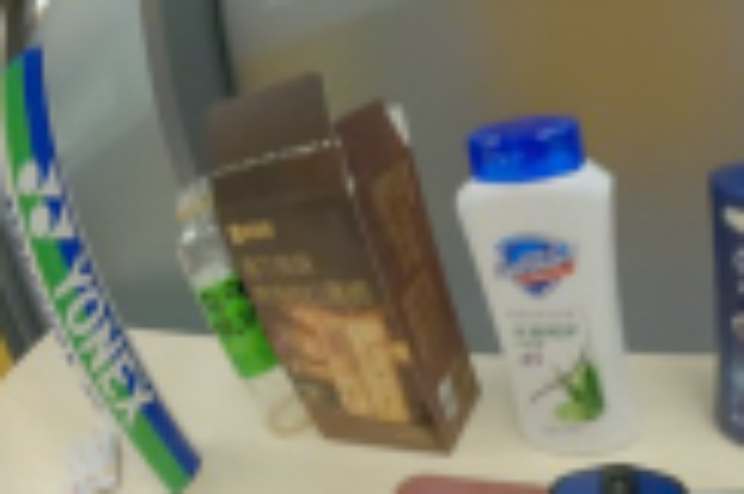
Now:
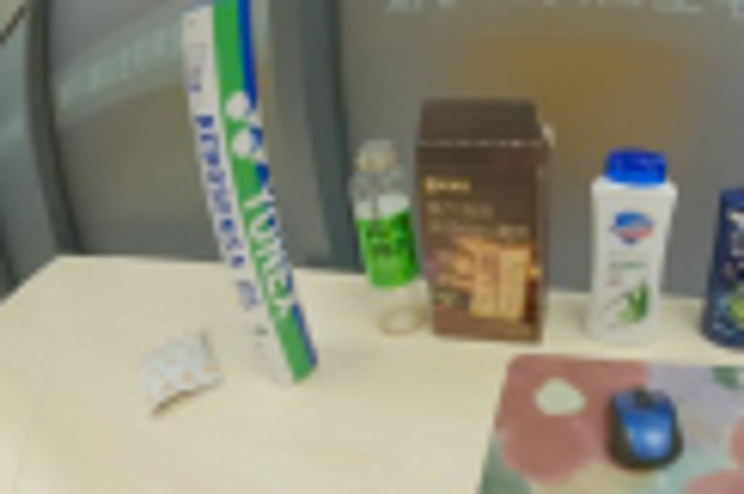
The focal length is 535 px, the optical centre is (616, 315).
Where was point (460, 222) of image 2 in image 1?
[282, 284]
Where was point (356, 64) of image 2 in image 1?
[249, 82]
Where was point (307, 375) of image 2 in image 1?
[184, 486]
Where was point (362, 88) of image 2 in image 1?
hidden
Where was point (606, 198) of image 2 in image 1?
[480, 217]
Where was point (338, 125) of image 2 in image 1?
hidden
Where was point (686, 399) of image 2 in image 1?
out of view
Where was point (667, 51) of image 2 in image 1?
out of view
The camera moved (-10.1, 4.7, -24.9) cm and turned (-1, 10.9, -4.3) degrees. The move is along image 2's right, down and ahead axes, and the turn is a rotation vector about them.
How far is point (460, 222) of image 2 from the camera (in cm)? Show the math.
In image 1: (282, 284)
Lens distortion: too large to triangulate
Depth by eye ≈ 48.2 cm
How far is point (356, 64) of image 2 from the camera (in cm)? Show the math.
In image 1: (249, 82)
Lens distortion: too large to triangulate
Depth by eye ≈ 59.2 cm
